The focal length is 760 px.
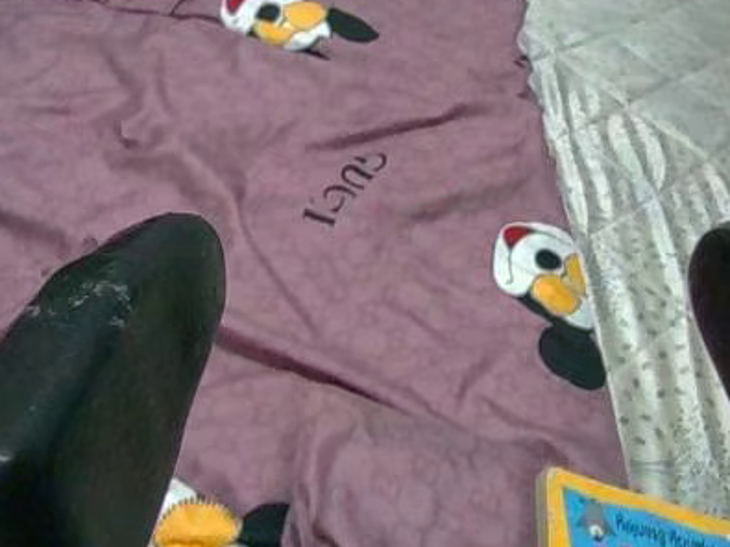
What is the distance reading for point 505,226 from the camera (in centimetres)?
53.5

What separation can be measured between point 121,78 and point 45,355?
1.751ft

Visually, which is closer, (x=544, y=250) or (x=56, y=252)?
(x=56, y=252)

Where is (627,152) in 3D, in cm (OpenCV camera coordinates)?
(23.7, -10.9, 65.9)

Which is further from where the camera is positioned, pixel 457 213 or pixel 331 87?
pixel 331 87

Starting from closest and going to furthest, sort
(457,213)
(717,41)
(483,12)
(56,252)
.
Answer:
(56,252) < (457,213) < (483,12) < (717,41)

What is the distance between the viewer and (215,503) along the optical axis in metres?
0.36

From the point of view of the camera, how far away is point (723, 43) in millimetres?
831

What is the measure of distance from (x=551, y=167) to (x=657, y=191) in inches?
4.39

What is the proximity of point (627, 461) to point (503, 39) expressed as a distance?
0.41m

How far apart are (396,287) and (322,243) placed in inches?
2.19

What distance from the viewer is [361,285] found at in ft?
1.55

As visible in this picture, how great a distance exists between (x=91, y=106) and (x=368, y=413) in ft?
1.00

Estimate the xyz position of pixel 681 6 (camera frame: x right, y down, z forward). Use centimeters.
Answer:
(38.5, -32.5, 86.7)

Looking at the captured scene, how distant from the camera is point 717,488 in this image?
45.9 centimetres

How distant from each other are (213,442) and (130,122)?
244 millimetres

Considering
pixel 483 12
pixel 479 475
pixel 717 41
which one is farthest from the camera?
pixel 717 41

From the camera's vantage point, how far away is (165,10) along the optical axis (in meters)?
0.63

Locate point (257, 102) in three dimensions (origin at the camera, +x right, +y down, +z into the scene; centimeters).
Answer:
(-8.0, -12.8, 56.2)

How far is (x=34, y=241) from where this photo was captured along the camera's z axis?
44.6 cm

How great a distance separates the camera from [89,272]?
0.08 meters

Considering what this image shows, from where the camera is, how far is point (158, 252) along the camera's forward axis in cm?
8.4
